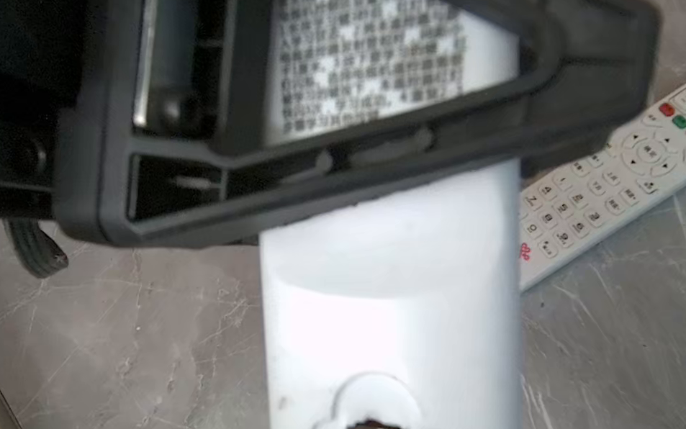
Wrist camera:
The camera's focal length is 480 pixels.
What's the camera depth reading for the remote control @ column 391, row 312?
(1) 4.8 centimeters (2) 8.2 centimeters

2

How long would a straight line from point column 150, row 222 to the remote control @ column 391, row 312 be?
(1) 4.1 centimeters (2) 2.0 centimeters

1

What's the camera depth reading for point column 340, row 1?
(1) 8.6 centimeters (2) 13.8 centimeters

1

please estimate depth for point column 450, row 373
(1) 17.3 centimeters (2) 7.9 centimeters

2

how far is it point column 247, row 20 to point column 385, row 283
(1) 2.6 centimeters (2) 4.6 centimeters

2

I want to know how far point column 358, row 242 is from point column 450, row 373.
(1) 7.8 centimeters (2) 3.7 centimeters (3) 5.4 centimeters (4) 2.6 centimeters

4

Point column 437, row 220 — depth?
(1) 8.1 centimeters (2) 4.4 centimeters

1

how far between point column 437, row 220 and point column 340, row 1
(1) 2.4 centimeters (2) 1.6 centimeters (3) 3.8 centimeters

3

